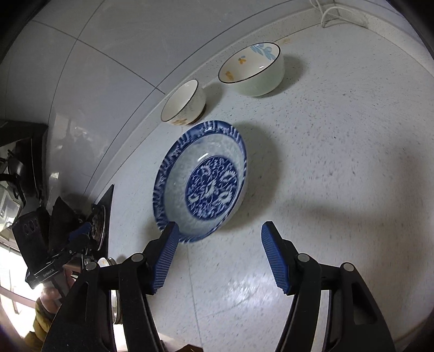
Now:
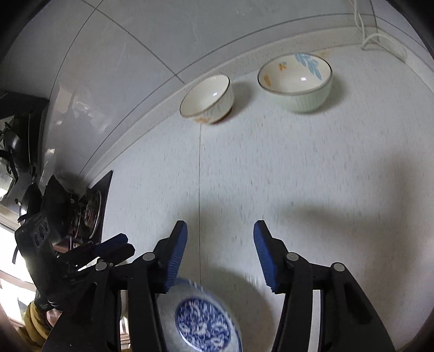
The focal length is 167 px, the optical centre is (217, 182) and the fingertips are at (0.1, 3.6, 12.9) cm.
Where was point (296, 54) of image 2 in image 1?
[251, 45]
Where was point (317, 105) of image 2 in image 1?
[276, 85]
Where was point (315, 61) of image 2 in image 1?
[269, 48]
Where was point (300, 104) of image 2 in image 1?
[259, 88]
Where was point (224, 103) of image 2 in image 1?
[196, 103]
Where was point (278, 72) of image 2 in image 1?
[239, 66]
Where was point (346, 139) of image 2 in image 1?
[307, 109]
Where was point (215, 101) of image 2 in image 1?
[186, 102]
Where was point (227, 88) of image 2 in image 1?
[196, 89]
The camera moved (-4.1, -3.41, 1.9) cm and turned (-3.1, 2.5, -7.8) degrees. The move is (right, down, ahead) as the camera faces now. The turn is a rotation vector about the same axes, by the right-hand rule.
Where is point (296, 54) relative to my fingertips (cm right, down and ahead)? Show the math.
Match in image 1: (251, 45)
Lens distortion: too large to triangulate
Estimated depth ≈ 17.9 cm
Right of the camera ≈ 12.2 cm
Down from the camera ≈ -20.0 cm
From the fingertips = (right, down, depth) − fingertips = (12.2, -20.0, 17.9) − (0.1, 3.6, 12.9) = (12.1, -23.6, 5.0) cm
If I closed now, would that point be between the fingertips? no
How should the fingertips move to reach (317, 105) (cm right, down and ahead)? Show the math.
Match in image 1: (276, 85)
Lens distortion: too large to triangulate
Estimated depth ≈ 17.9 cm
Right of the camera ≈ 13.6 cm
Down from the camera ≈ -10.5 cm
From the fingertips = (right, down, depth) − fingertips = (13.6, -10.5, 17.9) − (0.1, 3.6, 12.9) = (13.5, -14.1, 5.0) cm
If I closed now, would that point be between the fingertips? no
